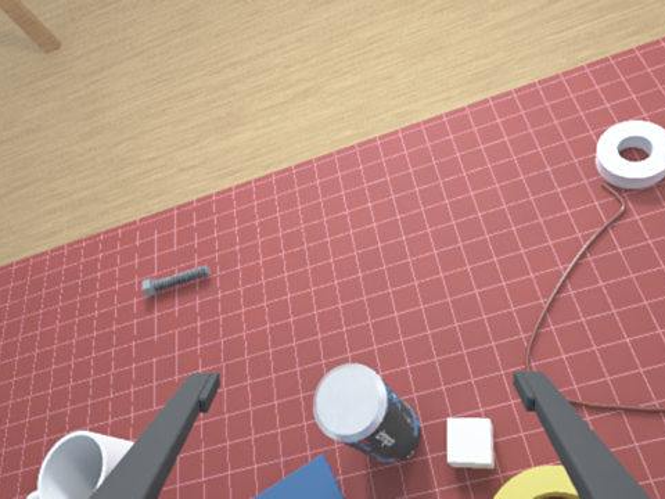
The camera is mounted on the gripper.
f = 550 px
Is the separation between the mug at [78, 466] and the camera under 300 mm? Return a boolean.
false
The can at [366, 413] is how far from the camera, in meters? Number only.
0.363
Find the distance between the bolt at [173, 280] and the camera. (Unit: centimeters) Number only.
62.5
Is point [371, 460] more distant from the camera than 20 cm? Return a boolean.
true
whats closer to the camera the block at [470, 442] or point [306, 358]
block at [470, 442]
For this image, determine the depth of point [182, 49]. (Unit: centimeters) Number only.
207.9
